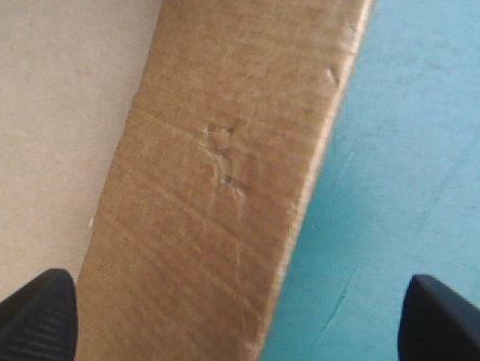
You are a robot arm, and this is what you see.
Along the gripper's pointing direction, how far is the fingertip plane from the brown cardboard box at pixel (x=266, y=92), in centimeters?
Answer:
In the pointing direction, the distance still to close between the jaws and the brown cardboard box at pixel (x=266, y=92) is 4 centimeters.
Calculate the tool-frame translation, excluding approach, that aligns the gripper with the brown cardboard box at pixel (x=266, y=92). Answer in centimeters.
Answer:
To center the brown cardboard box at pixel (x=266, y=92) on the tool axis, the gripper moves 1 centimeter right and 4 centimeters up.
